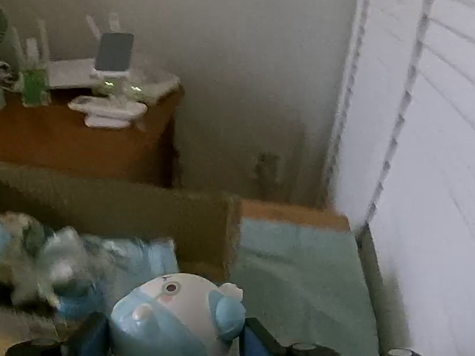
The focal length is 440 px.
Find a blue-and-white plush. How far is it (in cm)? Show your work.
Position in the image: (175, 328)
Endpoints: (111, 321), (229, 349)
Size in the image = √((229 − 111)² + (349 − 321)²) = 121 px
Actual size ≈ 3.6 cm
Distance = focal length × actual size / size in the image = 440 × 3.6 / 121 = 13.1 cm
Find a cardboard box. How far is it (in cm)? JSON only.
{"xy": [201, 223], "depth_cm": 33.0}
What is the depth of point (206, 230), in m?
0.33
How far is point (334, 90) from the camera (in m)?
0.84
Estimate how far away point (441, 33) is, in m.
0.28
